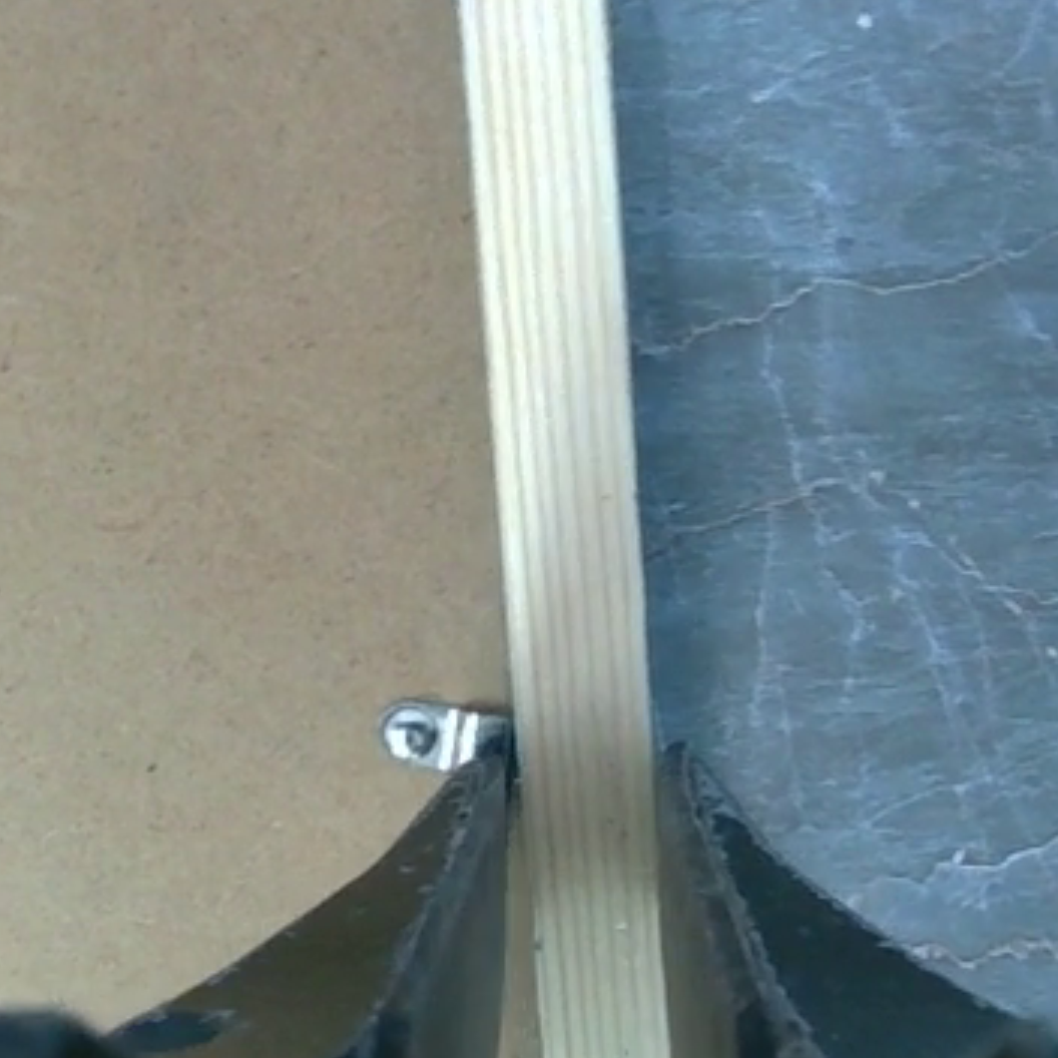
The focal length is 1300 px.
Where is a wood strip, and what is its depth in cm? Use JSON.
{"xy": [533, 1], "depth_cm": 14.3}
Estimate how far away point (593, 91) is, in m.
0.145
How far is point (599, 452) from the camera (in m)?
0.149
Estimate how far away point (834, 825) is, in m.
0.168
